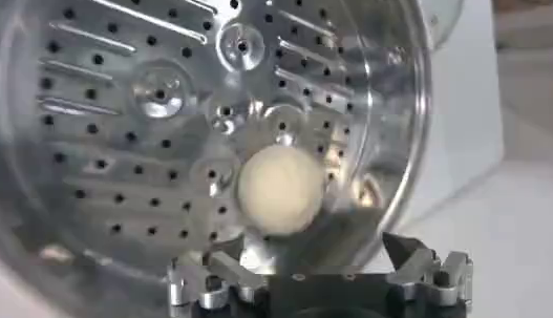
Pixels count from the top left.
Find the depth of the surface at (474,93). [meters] 0.603 meters or so.
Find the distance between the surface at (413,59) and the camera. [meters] Maybe 0.270 meters.
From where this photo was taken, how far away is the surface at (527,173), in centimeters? The depth is 62.3 centimeters.
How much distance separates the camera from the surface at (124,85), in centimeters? It's roughly 24.7 centimeters from the lens.
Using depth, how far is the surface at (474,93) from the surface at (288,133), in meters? ~0.466 meters
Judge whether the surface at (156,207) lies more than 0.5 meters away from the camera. No.
